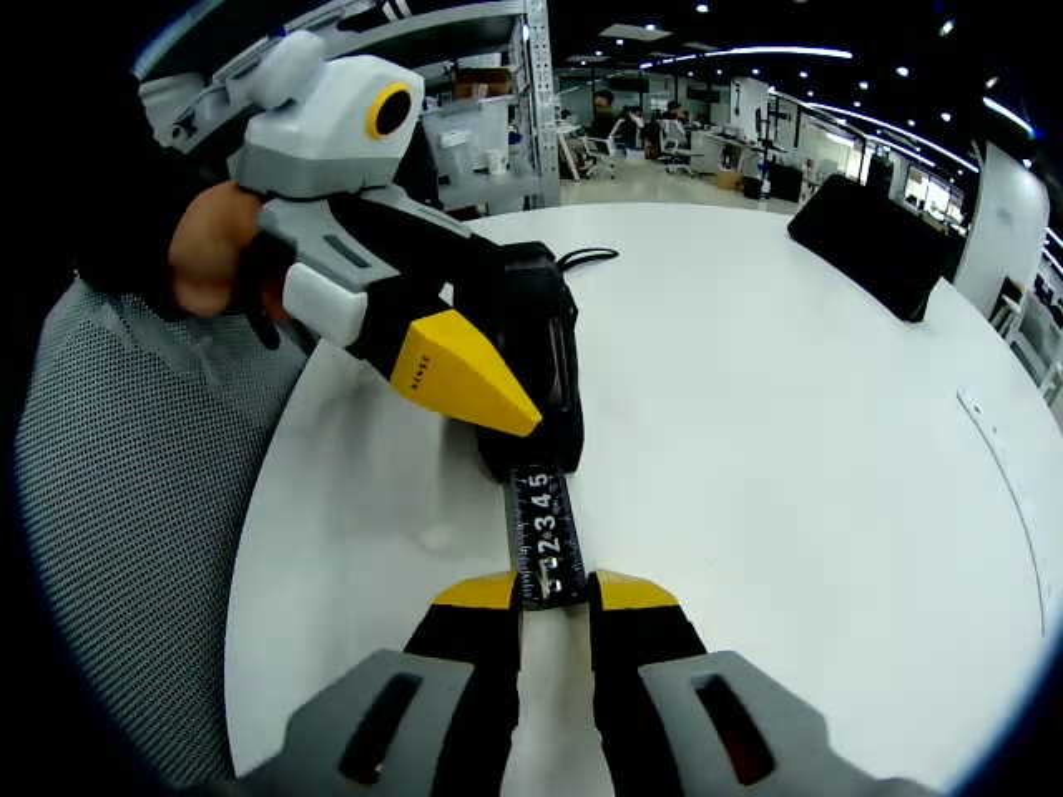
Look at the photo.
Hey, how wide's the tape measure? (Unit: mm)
23
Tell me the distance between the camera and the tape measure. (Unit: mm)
127
